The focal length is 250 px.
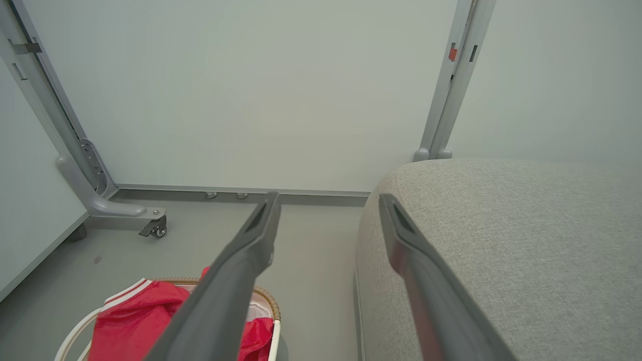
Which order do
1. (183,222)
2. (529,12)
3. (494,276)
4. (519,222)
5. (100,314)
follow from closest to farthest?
(494,276) → (519,222) → (100,314) → (529,12) → (183,222)

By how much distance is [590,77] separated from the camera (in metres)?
0.567

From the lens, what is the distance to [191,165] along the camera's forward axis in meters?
0.740

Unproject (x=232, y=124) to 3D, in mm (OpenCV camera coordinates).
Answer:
(-237, -150, 666)

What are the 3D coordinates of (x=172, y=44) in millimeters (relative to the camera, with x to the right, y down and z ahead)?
(-342, -311, 556)

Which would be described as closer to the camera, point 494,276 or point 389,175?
point 494,276

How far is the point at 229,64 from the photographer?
581mm

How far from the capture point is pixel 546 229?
0.263m

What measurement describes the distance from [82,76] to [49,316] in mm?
575

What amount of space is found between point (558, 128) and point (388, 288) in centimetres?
72.3

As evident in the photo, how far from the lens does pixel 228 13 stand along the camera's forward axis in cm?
52.2

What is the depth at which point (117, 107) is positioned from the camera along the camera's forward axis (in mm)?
639

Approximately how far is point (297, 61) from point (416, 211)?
44.5cm

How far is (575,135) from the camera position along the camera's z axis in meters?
0.656

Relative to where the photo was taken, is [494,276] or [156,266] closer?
[494,276]

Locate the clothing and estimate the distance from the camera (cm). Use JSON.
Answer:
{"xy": [130, 321], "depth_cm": 37.5}

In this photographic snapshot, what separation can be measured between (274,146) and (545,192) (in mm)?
588

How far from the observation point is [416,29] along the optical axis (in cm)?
53.6

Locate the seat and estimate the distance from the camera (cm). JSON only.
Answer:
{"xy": [501, 240], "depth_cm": 25.8}
